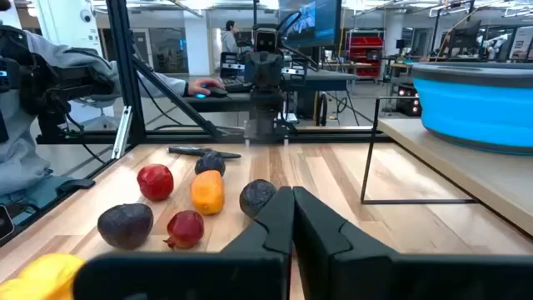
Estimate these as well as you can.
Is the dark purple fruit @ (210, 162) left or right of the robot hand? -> Left.
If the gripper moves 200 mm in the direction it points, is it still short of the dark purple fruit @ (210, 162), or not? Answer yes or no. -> Yes.
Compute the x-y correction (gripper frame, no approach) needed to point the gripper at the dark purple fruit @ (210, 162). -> Left: 122 mm, then down: 145 mm.
